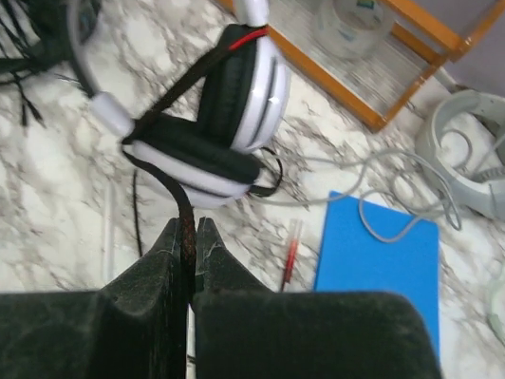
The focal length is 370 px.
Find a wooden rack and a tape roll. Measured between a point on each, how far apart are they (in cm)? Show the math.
Wooden rack: pixel (453, 45), depth ≈ 42.3 cm
Tape roll: pixel (354, 21), depth ≈ 57.5 cm
Offset across the image ≈ 10.6 cm
Depth offset = 57.5 - 42.3 = 15.2 cm
Distance = √(offset across the image² + depth offset²) = √(10.6² + 15.2²) = 18.5 cm
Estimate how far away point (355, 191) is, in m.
0.521
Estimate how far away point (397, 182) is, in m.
0.534
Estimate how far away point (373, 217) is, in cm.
50.7
